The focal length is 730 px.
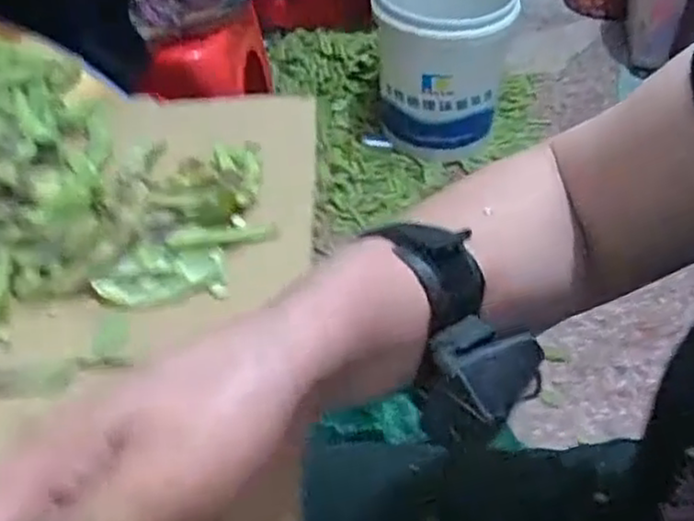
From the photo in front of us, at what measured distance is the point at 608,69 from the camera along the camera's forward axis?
1.873m

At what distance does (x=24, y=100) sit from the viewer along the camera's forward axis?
481 mm

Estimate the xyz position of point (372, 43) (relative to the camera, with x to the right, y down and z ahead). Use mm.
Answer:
(61, -513, 1720)

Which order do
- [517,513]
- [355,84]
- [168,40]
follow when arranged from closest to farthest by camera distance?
1. [517,513]
2. [168,40]
3. [355,84]

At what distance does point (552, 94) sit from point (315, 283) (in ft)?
5.484

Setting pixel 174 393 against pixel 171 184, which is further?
pixel 171 184

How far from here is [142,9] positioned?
103.2cm

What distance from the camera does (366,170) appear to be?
156.1cm

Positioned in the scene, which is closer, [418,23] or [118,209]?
[118,209]

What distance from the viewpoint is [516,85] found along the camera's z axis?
71.18 inches

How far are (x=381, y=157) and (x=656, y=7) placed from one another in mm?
792

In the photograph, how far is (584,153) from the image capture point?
0.372m

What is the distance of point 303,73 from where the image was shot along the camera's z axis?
5.657 feet

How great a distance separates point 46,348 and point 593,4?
6.950 feet

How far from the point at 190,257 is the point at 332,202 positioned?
3.659 feet

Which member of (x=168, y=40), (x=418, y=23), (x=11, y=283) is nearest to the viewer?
(x=11, y=283)

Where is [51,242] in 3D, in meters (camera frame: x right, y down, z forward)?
(-0.157, -0.010, 0.404)

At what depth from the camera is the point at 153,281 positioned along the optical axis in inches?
15.75

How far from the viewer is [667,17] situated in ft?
5.625

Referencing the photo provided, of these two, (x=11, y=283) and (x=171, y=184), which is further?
(x=171, y=184)

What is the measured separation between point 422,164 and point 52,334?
1.257 m

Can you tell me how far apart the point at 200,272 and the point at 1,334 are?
0.099m

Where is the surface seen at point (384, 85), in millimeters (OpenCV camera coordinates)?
(78, -362, 1506)
